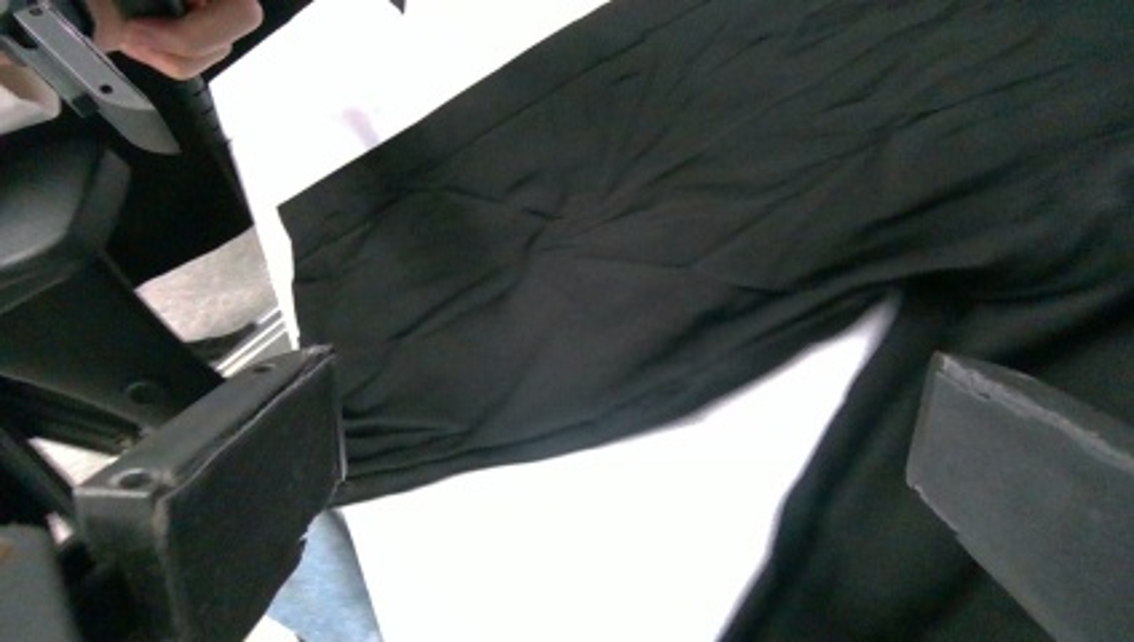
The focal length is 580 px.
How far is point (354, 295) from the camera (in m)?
0.258
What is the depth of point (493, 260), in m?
0.236
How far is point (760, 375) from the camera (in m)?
0.174
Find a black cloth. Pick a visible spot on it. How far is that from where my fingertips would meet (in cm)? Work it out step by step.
Where the fingertips would meet: at (612, 354), depth ≈ 11.2 cm
Black cloth: at (734, 164), depth ≈ 21.1 cm
Forward = object depth − fingertip depth = 21.1 − 11.2 = 9.9 cm
Right of the fingertips ≈ 5.2 cm
Down from the fingertips ≈ -6.3 cm
Distance = √(forward² + right² + down²) = √(9.9² + 5.2² + (-6.3)²) = 12.8 cm
